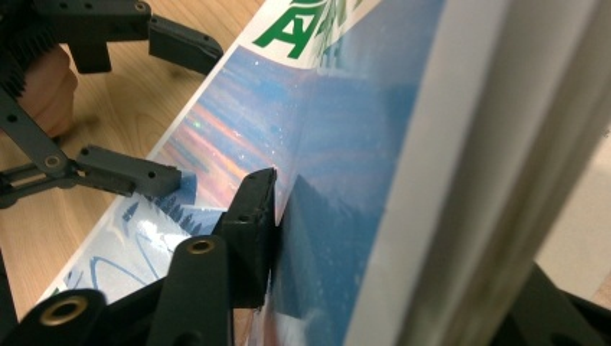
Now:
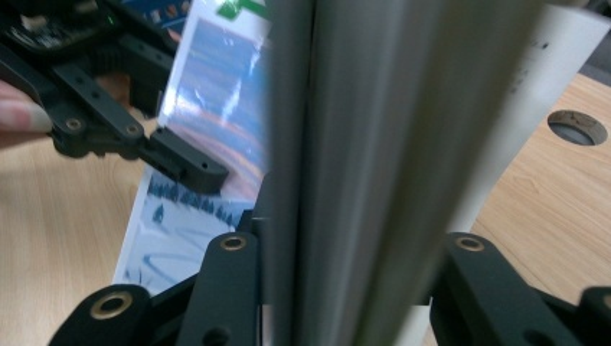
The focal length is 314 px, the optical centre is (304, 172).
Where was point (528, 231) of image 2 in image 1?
out of view
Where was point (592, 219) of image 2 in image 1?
out of view
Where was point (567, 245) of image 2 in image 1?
out of view
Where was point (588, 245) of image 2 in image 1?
out of view
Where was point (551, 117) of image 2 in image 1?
out of view
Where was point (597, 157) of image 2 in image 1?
out of view
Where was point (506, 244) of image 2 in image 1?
out of view
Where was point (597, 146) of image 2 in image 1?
out of view
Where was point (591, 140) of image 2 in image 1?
out of view
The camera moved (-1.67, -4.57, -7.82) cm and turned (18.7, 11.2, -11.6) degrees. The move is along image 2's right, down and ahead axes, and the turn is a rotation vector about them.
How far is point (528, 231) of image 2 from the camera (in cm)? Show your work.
Same point in image 1: out of view, so can't triangulate
Depth ≈ 24.3 cm
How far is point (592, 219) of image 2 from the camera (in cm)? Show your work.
Same point in image 1: out of view, so can't triangulate
Depth ≈ 24.6 cm
